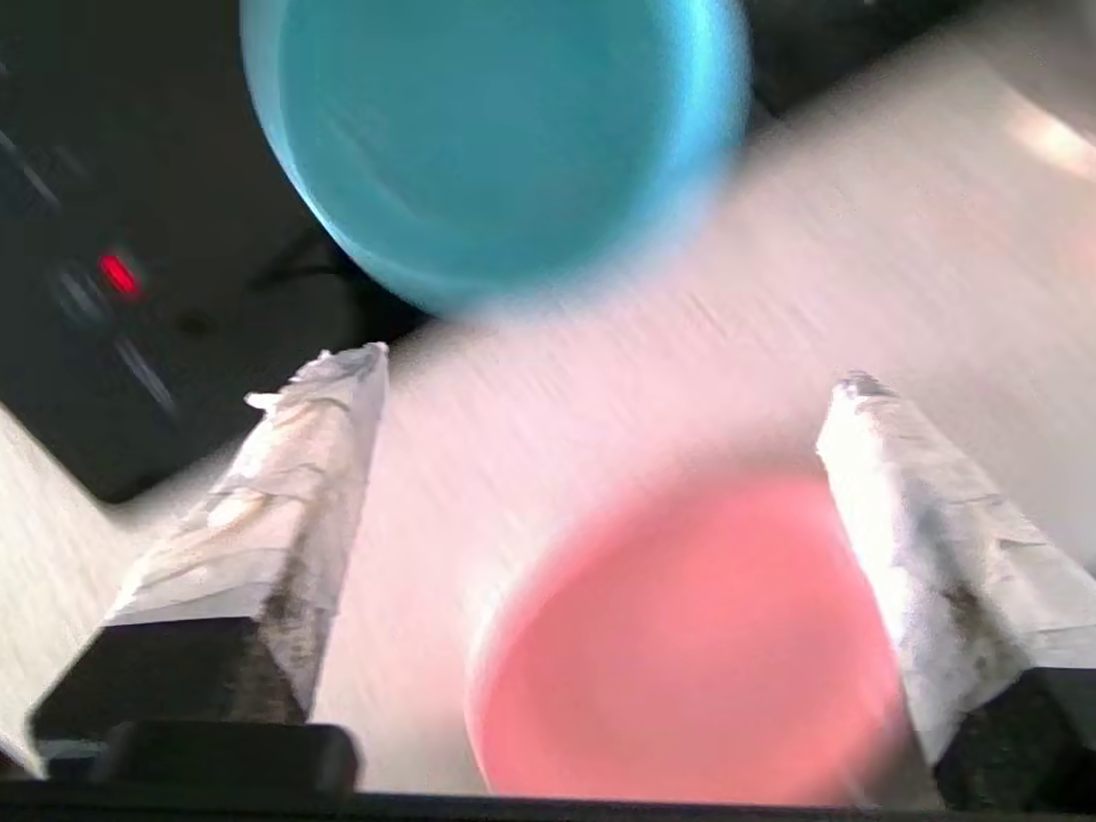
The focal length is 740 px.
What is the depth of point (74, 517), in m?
0.27
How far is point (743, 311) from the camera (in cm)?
28.9
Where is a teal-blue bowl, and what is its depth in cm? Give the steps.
Position in the image: (489, 137)
Edge pixels: (276, 159), (732, 159)
Apparent span = 732 - 276 = 456 px
Physical span ≈ 15.4 cm
Depth = focal length * physical span / apparent span = 740 * 15.4 / 456 = 25.0 cm
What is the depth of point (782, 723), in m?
0.37
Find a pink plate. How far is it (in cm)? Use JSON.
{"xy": [683, 639], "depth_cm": 34.1}
